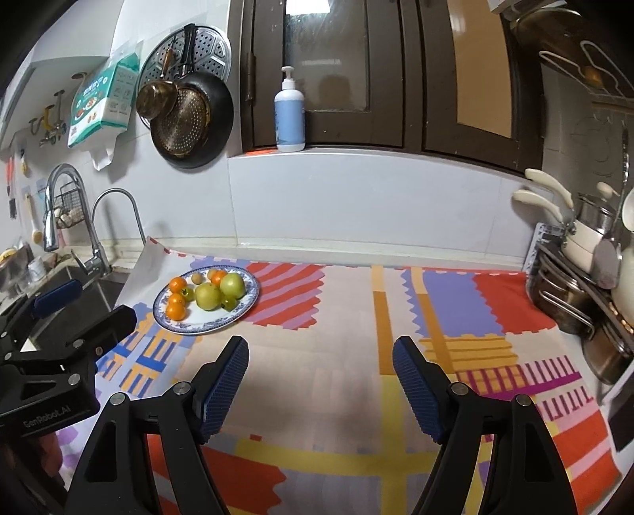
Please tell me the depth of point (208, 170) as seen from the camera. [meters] 0.463 m.
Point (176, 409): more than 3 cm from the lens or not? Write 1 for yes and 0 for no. 1
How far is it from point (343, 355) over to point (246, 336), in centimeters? 15.0 cm.
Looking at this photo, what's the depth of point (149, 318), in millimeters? 377 mm.
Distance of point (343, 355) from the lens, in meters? 0.325 m.
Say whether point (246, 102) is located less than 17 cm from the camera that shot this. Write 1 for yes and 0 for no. 0
